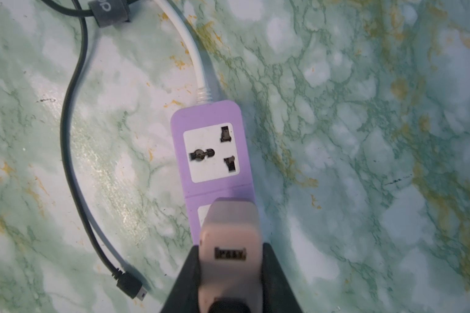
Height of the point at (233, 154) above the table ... 3.0 centimeters.
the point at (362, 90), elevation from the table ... 0.0 centimeters.
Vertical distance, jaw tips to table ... 7.4 centimeters.
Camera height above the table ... 16.4 centimeters.
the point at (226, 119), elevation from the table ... 3.0 centimeters.
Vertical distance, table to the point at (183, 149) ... 3.0 centimeters.
